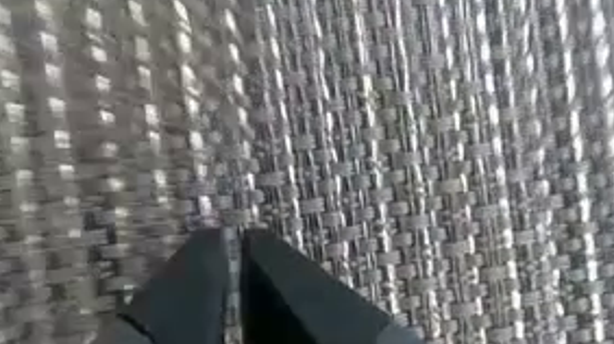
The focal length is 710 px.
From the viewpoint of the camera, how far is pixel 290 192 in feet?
0.405

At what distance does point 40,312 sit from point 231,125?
4.5 cm

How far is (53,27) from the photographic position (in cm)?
11.2

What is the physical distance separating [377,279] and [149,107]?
0.050 metres

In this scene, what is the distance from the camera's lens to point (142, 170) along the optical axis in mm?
117

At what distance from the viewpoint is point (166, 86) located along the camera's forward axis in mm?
117

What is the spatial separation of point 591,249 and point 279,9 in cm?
7.1

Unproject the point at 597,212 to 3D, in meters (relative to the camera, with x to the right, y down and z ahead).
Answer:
(0.052, 0.007, 0.139)

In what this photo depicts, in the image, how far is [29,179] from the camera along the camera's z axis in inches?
4.41

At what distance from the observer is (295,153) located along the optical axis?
12.3 centimetres

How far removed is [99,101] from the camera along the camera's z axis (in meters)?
0.114

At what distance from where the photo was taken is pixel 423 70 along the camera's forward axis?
0.423 feet

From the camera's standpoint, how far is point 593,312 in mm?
139

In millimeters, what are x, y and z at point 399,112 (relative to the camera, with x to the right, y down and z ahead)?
(15, -11, 128)

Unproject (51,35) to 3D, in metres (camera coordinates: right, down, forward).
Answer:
(-0.043, -0.023, 0.112)

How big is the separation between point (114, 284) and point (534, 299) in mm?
75

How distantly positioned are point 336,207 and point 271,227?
1.2 centimetres
